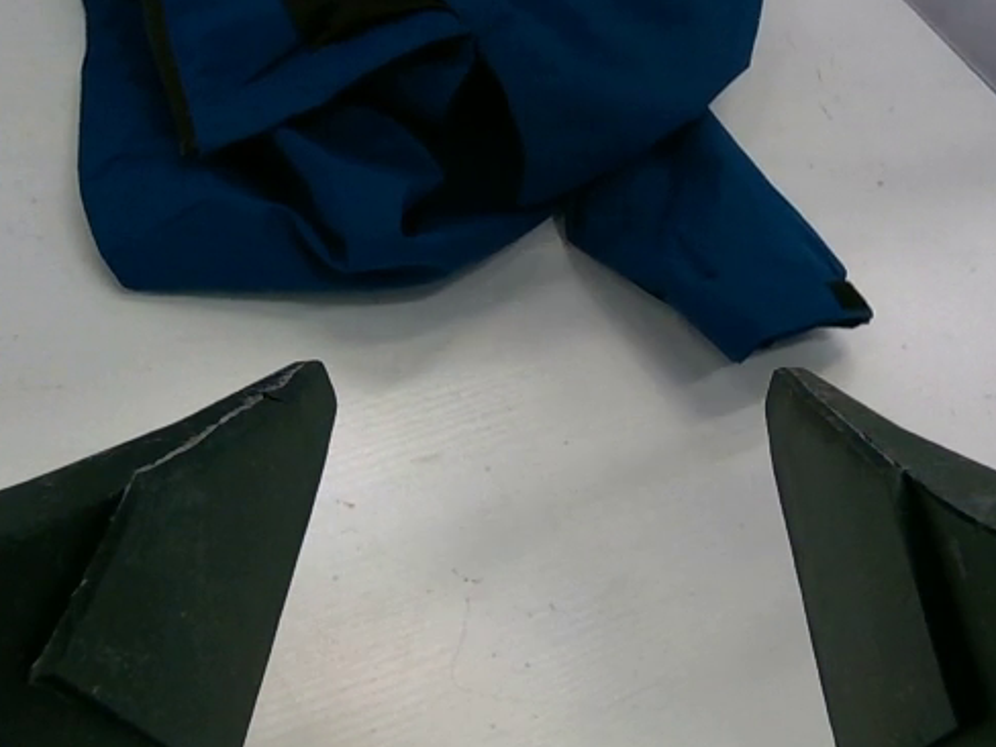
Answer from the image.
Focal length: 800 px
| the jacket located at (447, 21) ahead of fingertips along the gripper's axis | 22.4 cm |
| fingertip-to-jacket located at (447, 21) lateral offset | left 5.0 cm |
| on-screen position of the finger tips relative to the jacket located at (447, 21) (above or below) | below |
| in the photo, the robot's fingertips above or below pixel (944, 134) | below |
